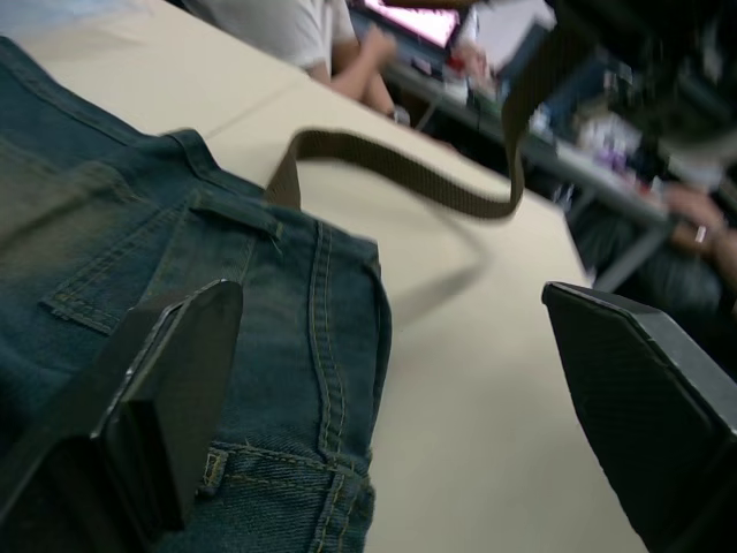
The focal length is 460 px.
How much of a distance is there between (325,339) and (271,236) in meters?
0.081

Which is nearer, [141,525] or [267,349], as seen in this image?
[141,525]

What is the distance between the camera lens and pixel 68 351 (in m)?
0.176

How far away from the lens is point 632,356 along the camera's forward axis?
7.0 cm

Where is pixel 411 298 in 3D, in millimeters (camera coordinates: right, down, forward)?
(29, 16, 304)

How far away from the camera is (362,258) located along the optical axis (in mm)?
298

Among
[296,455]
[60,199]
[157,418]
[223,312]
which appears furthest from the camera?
[60,199]

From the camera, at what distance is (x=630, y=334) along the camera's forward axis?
0.071m

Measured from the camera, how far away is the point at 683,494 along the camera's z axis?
0.061 metres

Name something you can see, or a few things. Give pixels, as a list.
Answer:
- denim shorts (174, 289)

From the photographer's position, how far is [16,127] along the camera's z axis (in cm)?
27.6

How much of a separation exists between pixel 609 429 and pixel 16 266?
0.230 metres

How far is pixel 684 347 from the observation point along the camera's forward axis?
0.067 metres

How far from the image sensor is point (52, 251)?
0.209m

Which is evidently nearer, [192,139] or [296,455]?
[296,455]

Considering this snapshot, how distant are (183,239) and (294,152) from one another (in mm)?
151

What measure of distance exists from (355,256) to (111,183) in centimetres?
15.0

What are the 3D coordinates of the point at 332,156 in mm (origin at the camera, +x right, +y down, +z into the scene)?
(-33, -107, 410)
